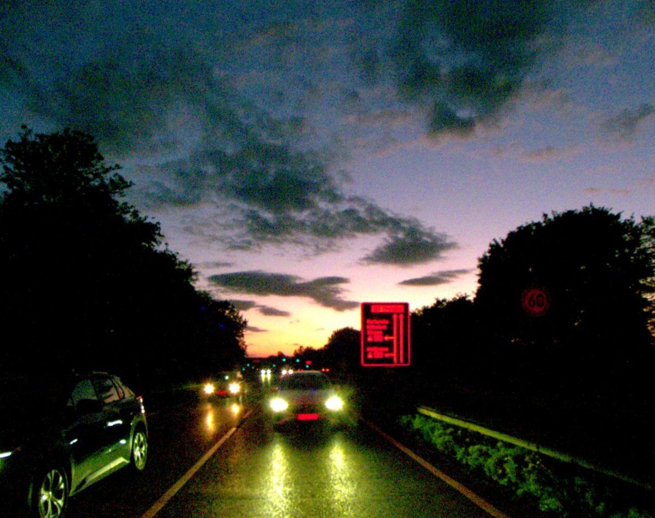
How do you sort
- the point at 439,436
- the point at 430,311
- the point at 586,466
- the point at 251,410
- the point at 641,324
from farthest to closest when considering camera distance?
1. the point at 430,311
2. the point at 641,324
3. the point at 251,410
4. the point at 439,436
5. the point at 586,466

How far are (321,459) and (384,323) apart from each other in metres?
18.0

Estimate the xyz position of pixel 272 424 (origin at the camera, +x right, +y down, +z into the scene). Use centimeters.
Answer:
(-160, 473, 1411)

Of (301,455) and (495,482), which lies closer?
(495,482)

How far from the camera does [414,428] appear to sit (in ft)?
33.1

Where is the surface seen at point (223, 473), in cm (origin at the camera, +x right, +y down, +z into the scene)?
(-167, 338, 760)

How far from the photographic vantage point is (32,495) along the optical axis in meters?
4.10

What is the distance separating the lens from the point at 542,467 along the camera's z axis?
19.5 ft

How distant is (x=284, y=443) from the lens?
10.5 meters

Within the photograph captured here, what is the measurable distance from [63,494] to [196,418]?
1223 cm

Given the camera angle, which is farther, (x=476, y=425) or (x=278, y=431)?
(x=278, y=431)

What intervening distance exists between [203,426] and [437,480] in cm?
888

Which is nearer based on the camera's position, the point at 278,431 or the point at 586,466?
the point at 586,466

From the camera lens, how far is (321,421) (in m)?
12.0

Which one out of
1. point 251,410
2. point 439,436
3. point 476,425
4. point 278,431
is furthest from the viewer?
point 251,410

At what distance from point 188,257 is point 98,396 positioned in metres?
57.6

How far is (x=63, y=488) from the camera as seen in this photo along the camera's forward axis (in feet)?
15.6

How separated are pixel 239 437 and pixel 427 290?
16.7 metres

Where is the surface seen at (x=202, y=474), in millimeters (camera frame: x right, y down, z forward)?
(-1995, 3358, 7486)

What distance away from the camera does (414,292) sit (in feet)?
87.0

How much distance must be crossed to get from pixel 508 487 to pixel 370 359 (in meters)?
20.6

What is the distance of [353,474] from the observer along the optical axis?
24.3 feet

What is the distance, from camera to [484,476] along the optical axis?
6.61 m
